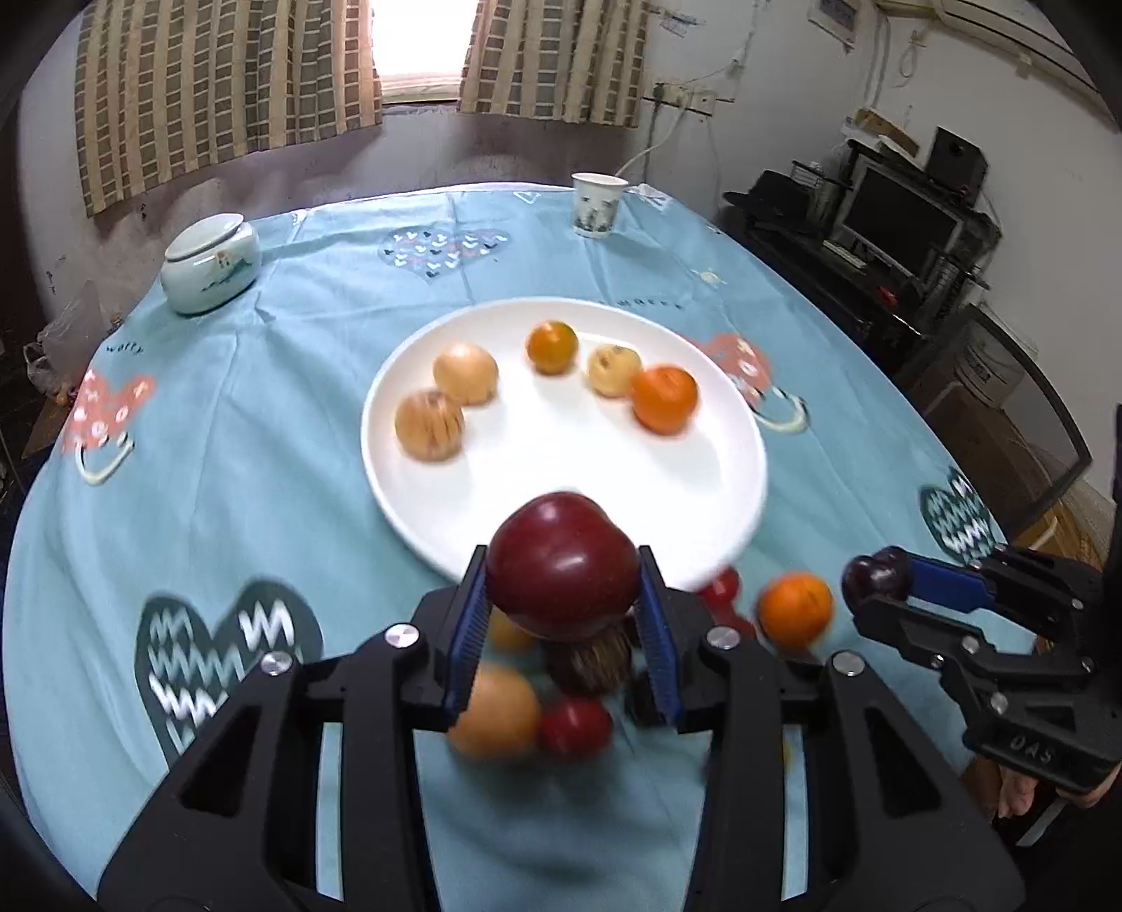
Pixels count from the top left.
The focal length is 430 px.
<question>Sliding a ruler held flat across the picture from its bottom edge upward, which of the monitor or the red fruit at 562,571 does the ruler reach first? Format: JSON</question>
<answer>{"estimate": "the red fruit"}</answer>
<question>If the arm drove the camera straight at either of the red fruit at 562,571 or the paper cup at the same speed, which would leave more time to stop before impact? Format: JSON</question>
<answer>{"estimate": "the paper cup"}</answer>
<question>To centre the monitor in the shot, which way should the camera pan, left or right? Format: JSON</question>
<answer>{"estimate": "right"}</answer>
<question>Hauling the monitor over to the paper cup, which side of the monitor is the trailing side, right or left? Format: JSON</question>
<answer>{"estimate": "right"}</answer>
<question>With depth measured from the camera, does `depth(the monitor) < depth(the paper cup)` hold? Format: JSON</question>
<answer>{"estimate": "no"}</answer>
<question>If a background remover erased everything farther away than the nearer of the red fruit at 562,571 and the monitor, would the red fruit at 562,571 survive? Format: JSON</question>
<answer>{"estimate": "yes"}</answer>
